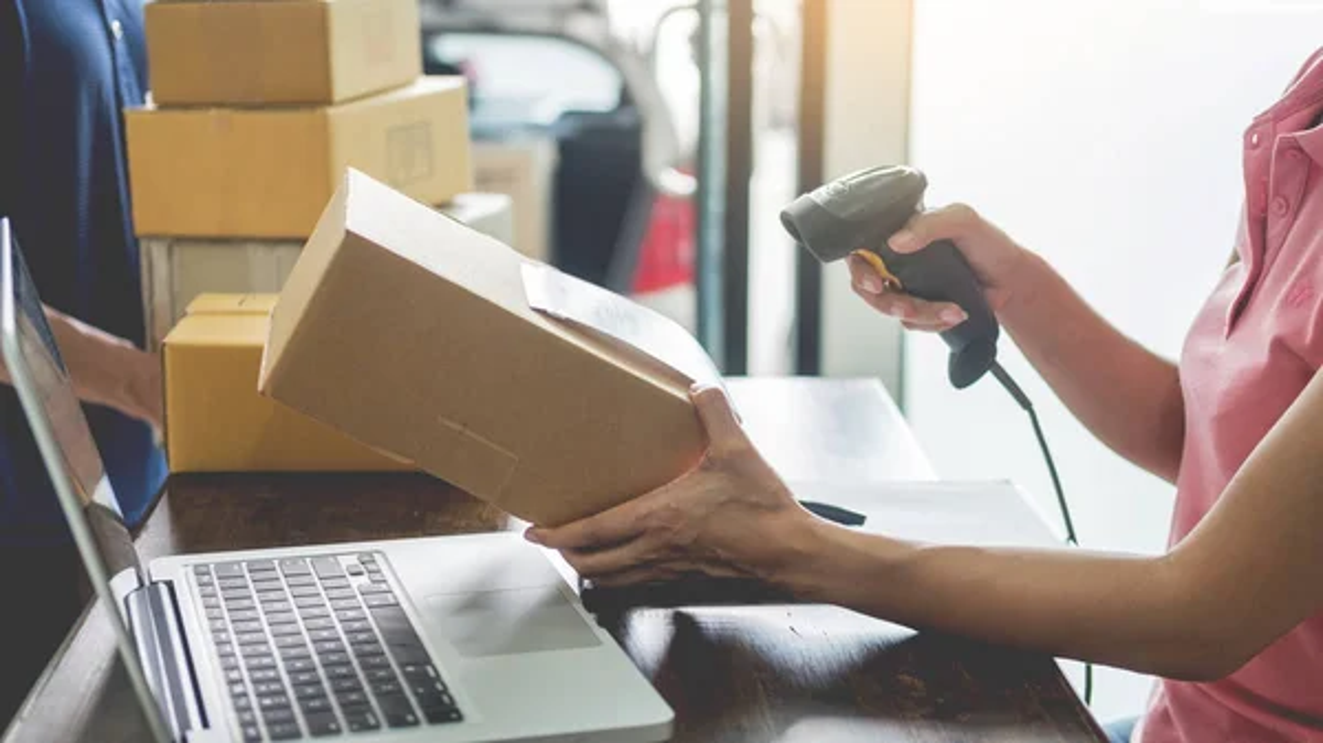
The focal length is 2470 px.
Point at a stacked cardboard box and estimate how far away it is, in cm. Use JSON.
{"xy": [261, 261], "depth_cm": 189.4}
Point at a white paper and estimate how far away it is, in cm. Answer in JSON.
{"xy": [942, 512], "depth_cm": 157.4}
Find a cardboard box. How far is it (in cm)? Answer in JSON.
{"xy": [472, 362], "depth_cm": 136.6}
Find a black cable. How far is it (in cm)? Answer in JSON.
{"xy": [1057, 486], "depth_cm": 172.5}
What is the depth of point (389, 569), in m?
1.464
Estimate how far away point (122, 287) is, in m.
2.025
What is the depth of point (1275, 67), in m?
1.760
